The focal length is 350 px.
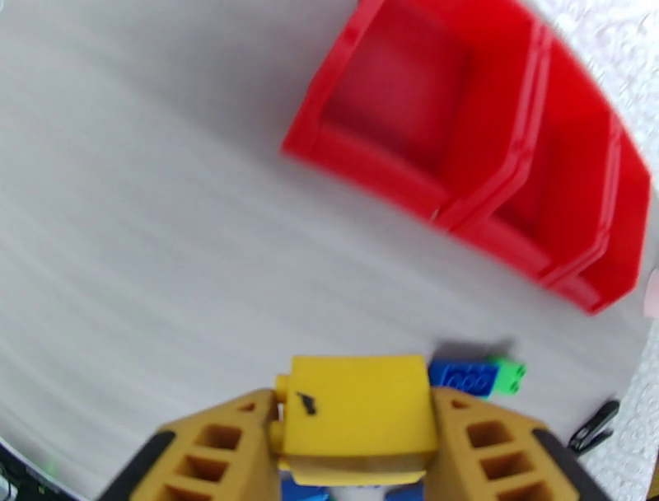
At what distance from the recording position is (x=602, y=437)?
15.14 inches

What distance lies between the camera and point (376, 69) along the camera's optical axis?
22.9 centimetres

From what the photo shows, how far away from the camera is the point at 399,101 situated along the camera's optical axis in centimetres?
23.7

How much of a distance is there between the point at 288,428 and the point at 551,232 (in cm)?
28.1

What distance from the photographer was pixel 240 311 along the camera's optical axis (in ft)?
0.704

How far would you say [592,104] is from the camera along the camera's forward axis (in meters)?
0.227

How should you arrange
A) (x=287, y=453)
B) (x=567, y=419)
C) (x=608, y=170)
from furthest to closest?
(x=567, y=419) → (x=608, y=170) → (x=287, y=453)

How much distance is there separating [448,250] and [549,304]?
15.6 centimetres

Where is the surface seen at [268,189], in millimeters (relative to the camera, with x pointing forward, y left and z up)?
(215, 48, 33)

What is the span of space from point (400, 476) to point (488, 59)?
0.922ft

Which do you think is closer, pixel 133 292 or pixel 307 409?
pixel 307 409

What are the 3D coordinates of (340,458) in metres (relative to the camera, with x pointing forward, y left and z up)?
(0.066, 0.001, -0.049)

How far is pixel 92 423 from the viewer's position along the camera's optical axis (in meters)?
0.177

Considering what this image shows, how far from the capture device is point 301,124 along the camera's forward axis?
0.173 metres

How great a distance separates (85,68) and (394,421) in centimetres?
27.0

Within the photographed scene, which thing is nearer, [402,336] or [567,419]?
[402,336]

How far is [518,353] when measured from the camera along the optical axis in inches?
11.91

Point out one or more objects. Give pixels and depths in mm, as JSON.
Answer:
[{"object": "yellow brick", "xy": [362, 387], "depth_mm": 79}, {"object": "table", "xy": [165, 248], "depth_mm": 196}]
